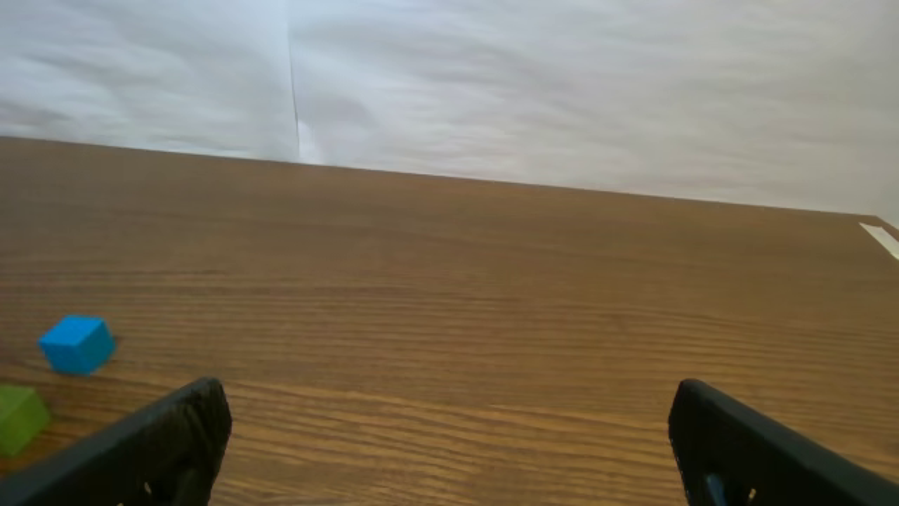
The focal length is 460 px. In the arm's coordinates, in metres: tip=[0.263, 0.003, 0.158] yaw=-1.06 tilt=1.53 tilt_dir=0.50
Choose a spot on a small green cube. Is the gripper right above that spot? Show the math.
Small green cube: pixel (23, 409)
Where the gripper would land: below the picture
Offset right in the picture ~ -0.228 m
Offset up in the picture ~ 0.103 m
Picture right, in the arm's axes = (cos(yaw), sin(yaw)) = (cos(-1.06), sin(-1.06)) = (0.489, -0.872)
Picture up, in the arm's axes = (-sin(yaw), cos(yaw)) = (0.872, 0.489)
Move = offset right * picture right + offset up * picture up = -0.228 * (0.489, -0.872) + 0.103 * (0.872, 0.489) = (-0.022, 0.249) m
New position = tip + move = (0.263, 0.003) + (-0.022, 0.249) = (0.241, 0.252) m
Length of the move = sqrt((-0.022)**2 + 0.249**2) = 0.250 m
Lined up (within 0.02 m)? 0.250 >= 0.02, so no
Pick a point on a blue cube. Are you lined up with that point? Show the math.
Blue cube: pixel (76, 343)
Where the gripper would land: below the picture
Offset right in the picture ~ -0.233 m
Offset up in the picture ~ 0.152 m
Picture right, in the arm's axes = (cos(yaw), sin(yaw)) = (cos(-1.06), sin(-1.06)) = (0.489, -0.872)
Picture up, in the arm's axes = (-sin(yaw), cos(yaw)) = (0.872, 0.489)
Move = offset right * picture right + offset up * picture up = -0.233 * (0.489, -0.872) + 0.152 * (0.872, 0.489) = (0.019, 0.278) m
New position = tip + move = (0.263, 0.003) + (0.019, 0.278) = (0.282, 0.281) m
Length of the move = sqrt(0.019**2 + 0.278**2) = 0.279 m
Lined up (within 0.02 m)? 0.279 >= 0.02, so no
